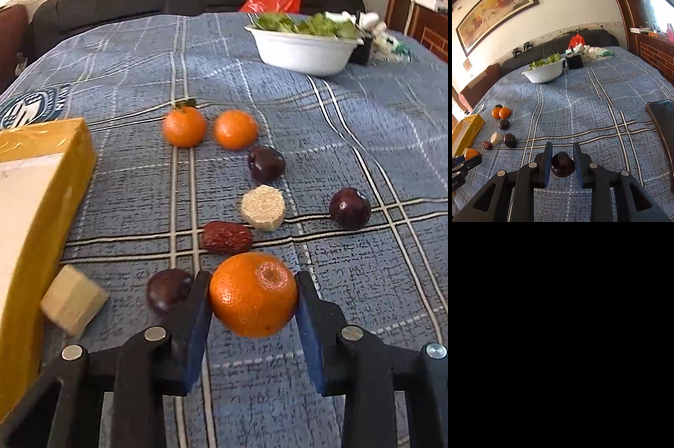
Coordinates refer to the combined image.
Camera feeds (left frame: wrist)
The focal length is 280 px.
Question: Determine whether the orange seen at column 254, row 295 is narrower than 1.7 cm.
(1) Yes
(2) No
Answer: 2

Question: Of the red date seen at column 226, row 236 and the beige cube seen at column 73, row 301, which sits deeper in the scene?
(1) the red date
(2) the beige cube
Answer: 1

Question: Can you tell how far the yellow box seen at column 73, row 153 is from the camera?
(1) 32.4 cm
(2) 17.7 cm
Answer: 2

